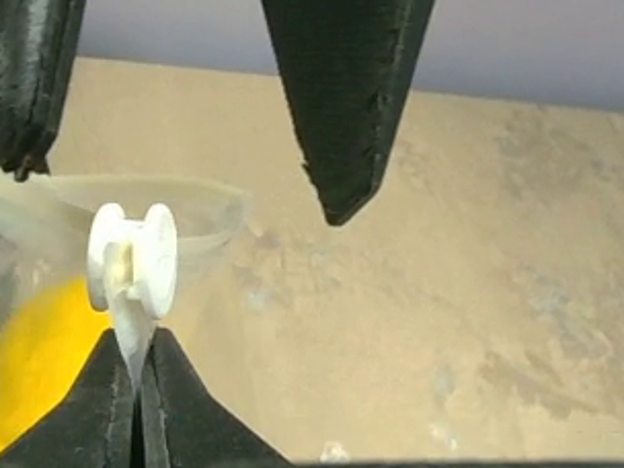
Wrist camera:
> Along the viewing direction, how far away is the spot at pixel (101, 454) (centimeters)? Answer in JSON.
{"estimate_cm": 8.6}
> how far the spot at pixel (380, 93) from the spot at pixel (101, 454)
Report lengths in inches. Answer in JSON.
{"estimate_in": 3.2}
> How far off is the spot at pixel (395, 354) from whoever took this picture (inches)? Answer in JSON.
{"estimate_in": 22.4}
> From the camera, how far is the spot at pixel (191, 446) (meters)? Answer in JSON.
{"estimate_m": 0.090}
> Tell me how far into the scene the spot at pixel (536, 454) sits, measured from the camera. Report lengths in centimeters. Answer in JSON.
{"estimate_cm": 55.1}
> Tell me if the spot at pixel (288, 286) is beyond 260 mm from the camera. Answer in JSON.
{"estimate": true}
